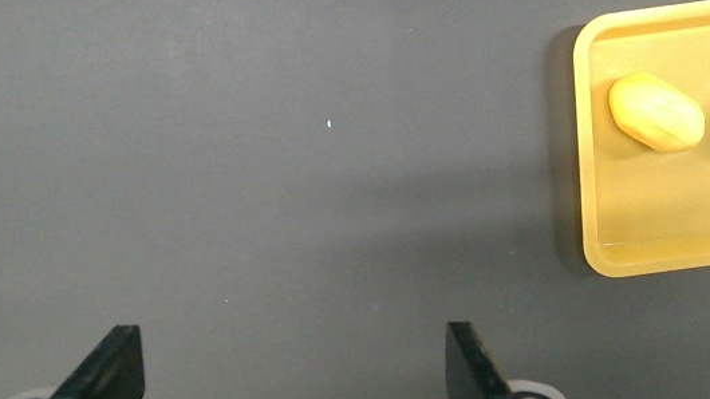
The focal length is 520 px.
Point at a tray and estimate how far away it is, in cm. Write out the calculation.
Position in the image: (662, 212)
Endpoints: (661, 7), (676, 269)
Apparent size = sqrt((676 - 661)^2 + (269 - 7)^2) = 262 px
True size ≈ 26.2 cm
Distance from the camera = focal length * true size / apparent size = 520 * 26.2 / 262 = 52.0 cm
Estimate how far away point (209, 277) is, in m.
0.551
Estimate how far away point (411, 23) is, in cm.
51.0
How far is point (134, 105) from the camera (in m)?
0.521
